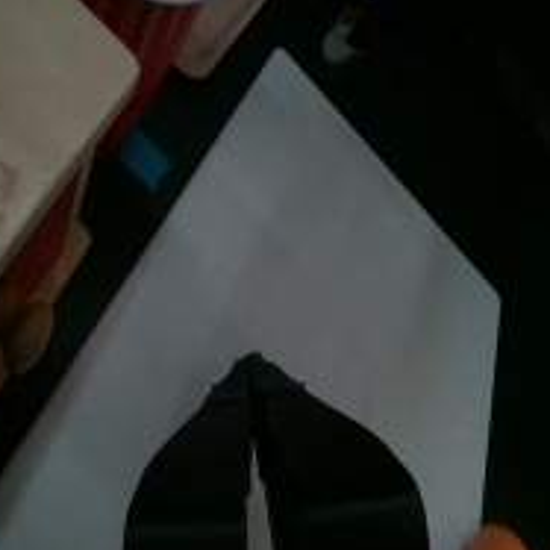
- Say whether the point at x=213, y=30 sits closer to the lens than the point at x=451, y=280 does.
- Yes
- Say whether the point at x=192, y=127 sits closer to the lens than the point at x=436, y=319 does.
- Yes
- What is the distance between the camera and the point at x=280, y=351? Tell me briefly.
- Around 29.3 centimetres.
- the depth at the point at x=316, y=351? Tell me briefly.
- About 30.9 centimetres.
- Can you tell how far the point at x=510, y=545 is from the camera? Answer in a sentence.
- That's 30.2 centimetres.
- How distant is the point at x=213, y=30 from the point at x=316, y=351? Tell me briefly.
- Straight line: 20.4 centimetres.
